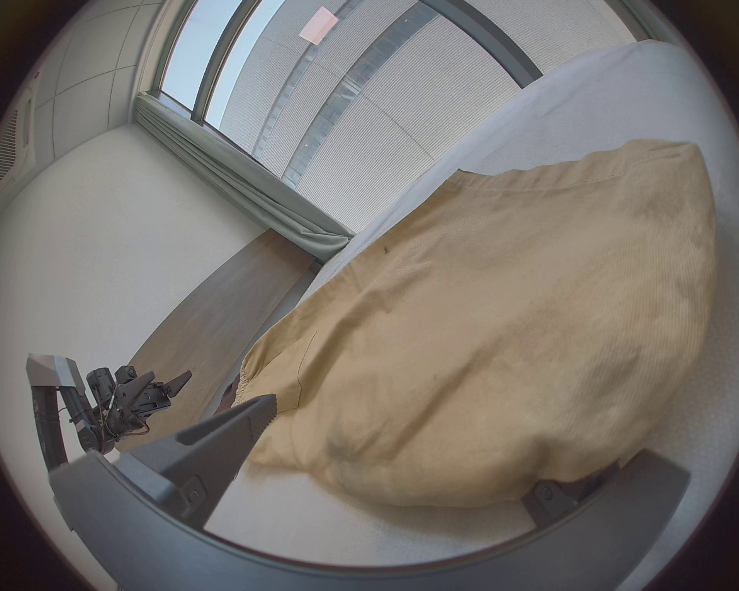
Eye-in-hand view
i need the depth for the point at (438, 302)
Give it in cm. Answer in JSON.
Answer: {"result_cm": 11.8}
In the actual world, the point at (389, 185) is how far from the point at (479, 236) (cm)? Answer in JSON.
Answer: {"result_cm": 109.1}
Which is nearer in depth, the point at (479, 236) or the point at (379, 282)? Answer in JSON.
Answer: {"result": "point at (479, 236)"}
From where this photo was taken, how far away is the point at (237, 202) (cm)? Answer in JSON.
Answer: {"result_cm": 105.7}
